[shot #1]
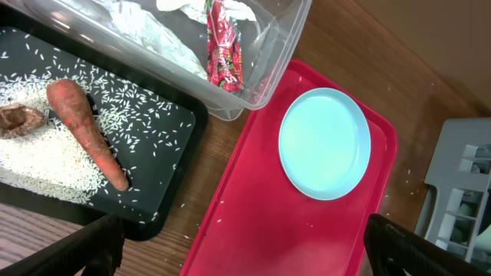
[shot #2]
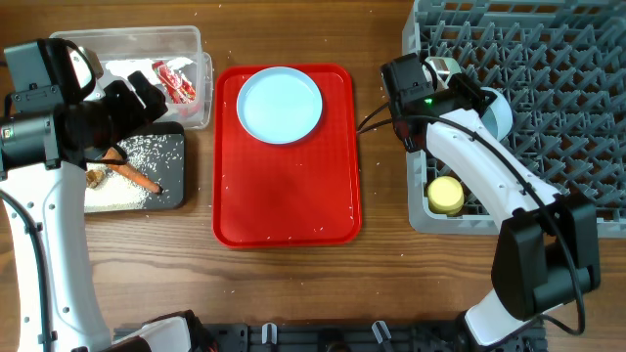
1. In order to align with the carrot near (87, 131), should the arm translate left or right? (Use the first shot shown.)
left
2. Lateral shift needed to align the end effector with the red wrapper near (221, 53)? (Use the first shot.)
3.5 cm to the left
